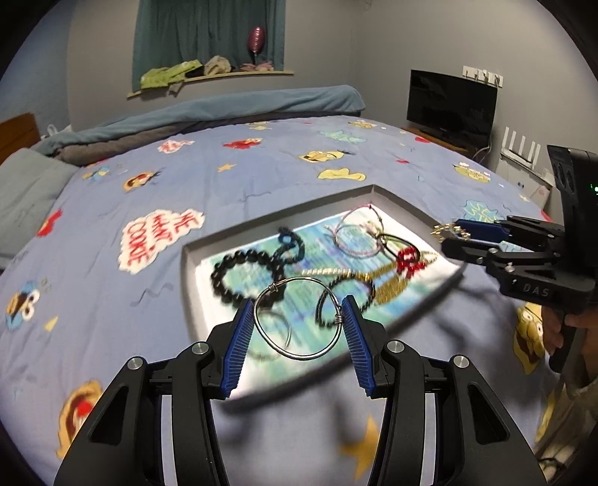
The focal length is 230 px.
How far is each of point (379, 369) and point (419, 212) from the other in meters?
0.27

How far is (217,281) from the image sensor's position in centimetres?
23.8

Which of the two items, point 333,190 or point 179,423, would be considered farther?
point 333,190

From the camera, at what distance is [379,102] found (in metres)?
1.79

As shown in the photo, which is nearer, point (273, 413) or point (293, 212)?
point (273, 413)

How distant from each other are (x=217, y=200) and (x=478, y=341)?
42.8cm

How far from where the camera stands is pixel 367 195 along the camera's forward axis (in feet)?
1.14

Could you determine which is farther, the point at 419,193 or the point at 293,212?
the point at 419,193

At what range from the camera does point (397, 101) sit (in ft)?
5.24

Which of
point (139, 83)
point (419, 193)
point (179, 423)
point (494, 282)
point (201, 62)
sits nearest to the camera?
point (179, 423)

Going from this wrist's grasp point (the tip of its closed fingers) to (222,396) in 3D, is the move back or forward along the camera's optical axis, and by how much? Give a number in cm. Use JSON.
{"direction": "back", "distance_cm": 6.7}

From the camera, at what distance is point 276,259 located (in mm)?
262

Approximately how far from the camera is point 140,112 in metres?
1.43

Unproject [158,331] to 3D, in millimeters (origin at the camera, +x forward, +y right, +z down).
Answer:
(188, -140, 84)

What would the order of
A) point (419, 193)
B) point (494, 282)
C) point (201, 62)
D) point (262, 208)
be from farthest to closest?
1. point (201, 62)
2. point (419, 193)
3. point (262, 208)
4. point (494, 282)

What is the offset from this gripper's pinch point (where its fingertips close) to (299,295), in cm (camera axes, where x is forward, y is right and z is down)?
(9.9, 0.1, 1.3)

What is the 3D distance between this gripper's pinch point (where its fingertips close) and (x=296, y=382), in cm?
7.0

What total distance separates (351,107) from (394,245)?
3.761ft

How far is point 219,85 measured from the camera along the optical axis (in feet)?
5.40

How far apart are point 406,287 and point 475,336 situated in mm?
97

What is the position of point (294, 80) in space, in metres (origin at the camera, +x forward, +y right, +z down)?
(1.902, -0.046, -1.704)

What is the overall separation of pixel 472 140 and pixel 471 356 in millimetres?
1520

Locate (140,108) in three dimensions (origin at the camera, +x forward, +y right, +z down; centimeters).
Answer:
(141.1, -141.3, -123.4)

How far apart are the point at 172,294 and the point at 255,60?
2828 mm

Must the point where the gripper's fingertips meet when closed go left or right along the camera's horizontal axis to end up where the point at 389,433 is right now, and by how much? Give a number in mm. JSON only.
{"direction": "right", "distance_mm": 24}

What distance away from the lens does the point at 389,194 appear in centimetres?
32.0

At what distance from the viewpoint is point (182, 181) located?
46.1 cm
